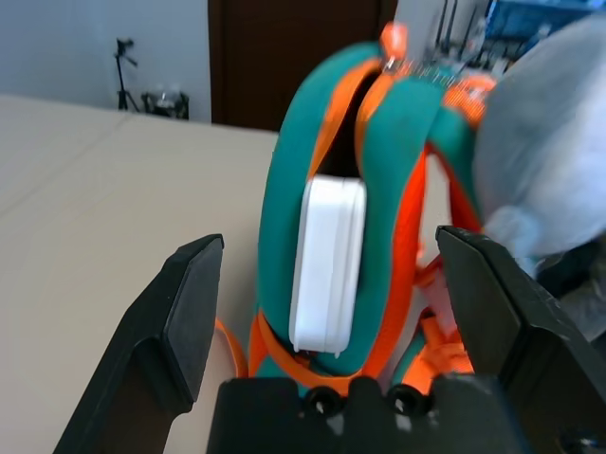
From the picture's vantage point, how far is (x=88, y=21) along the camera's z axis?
2.028 meters

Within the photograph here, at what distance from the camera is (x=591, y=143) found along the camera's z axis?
0.426 ft

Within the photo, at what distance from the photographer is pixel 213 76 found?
2214 millimetres

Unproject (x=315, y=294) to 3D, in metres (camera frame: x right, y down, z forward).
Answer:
(0.006, 0.032, 0.177)

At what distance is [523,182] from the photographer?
14.5cm

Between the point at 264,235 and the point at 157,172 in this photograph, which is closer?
the point at 264,235

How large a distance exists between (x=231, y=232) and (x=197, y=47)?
2.044m

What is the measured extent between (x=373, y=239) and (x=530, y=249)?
0.221 ft

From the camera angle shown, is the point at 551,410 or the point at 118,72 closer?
the point at 551,410

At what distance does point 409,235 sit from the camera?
0.617ft

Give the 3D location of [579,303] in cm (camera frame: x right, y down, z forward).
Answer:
(88.5, 24.6, 117.9)

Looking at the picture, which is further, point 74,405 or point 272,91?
point 272,91

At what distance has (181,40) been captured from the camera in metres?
2.131

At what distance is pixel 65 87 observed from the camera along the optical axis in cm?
193.7

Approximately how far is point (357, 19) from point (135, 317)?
2.227 meters

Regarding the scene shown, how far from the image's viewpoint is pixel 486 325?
0.096 metres

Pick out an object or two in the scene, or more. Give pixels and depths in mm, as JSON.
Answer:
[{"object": "pencil case", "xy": [284, 227], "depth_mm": 195}]

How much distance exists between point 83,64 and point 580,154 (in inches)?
97.33
